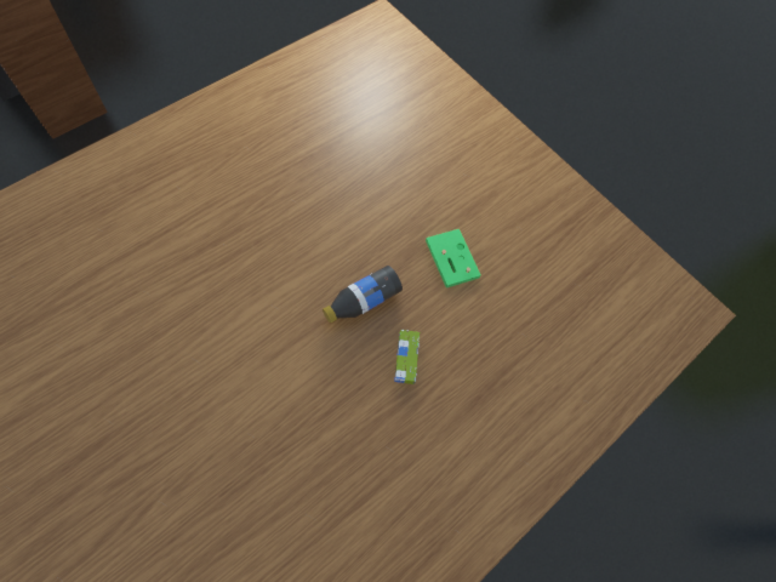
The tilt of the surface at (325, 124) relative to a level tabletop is 0°.
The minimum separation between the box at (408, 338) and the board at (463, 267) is 0.117 meters.
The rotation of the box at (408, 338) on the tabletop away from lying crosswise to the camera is 84°.
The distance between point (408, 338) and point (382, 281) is 0.115 meters.
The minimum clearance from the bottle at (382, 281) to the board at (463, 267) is 0.093 meters.
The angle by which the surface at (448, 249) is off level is 3°.
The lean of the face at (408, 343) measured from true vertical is 90°.
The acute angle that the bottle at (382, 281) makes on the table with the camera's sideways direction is 33°.
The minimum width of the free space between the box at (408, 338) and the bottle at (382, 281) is 0.063 meters.
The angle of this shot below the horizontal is 65°.
